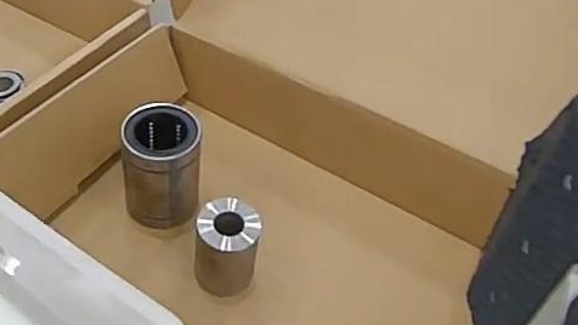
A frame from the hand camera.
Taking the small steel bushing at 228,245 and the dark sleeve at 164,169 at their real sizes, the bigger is the dark sleeve.
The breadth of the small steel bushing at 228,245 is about 3.6 centimetres.
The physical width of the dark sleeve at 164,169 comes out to 4.7 centimetres.
